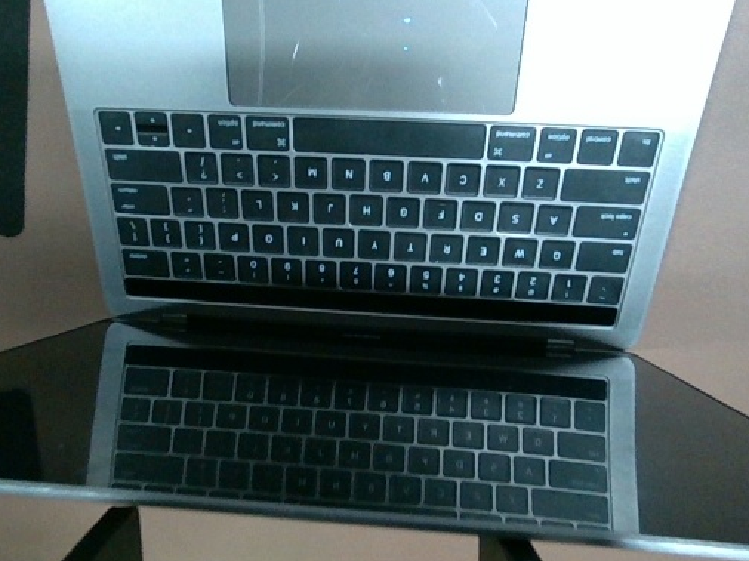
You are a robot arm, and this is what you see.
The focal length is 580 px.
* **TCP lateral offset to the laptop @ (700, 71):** right 6.5 in
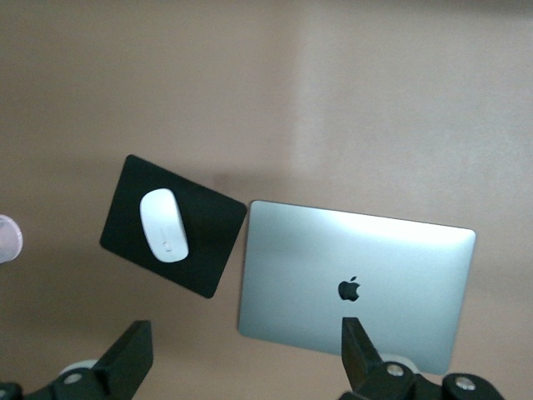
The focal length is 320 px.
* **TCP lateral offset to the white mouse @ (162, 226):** left 5.8 in
